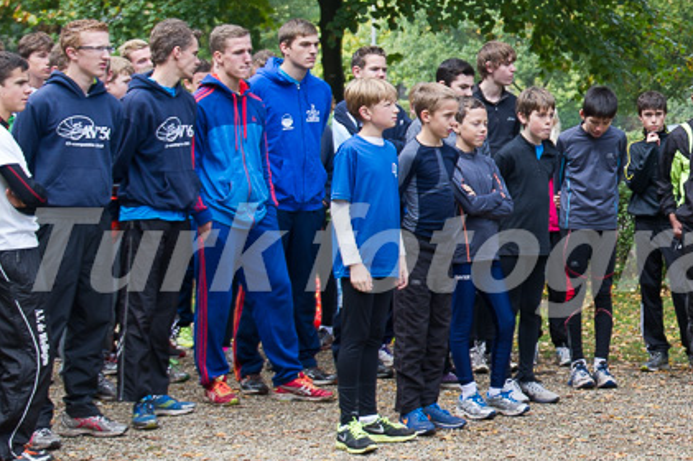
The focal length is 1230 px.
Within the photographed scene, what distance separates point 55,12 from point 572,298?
7893 millimetres

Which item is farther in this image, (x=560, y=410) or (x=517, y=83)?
(x=517, y=83)

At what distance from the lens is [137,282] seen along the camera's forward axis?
7.76 meters

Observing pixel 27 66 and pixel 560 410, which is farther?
pixel 560 410

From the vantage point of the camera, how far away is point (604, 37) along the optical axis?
1649cm

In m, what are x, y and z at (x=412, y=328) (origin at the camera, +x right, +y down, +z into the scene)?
(0.40, 0.60, 7.47)

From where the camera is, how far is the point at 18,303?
6500 mm

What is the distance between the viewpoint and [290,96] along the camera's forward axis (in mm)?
8701

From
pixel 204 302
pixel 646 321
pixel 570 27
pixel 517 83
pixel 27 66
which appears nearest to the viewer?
pixel 27 66

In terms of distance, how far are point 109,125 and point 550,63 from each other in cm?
1074

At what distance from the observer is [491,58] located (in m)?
9.39

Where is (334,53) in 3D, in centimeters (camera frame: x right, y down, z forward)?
(-15, -232, 1616)

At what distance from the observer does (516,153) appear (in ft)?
28.6

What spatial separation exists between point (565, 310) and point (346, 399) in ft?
9.07

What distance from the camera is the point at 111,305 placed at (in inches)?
297

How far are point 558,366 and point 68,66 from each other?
15.8ft

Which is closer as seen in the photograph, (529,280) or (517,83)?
(529,280)

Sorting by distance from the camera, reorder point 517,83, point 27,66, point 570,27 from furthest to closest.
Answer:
point 517,83
point 570,27
point 27,66

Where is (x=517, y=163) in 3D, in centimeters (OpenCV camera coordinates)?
(121, -47, 870)

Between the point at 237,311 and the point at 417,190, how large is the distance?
1890 millimetres

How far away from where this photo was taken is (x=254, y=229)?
8.42m

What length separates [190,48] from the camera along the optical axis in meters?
7.92

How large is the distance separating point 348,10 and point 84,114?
27.0 feet
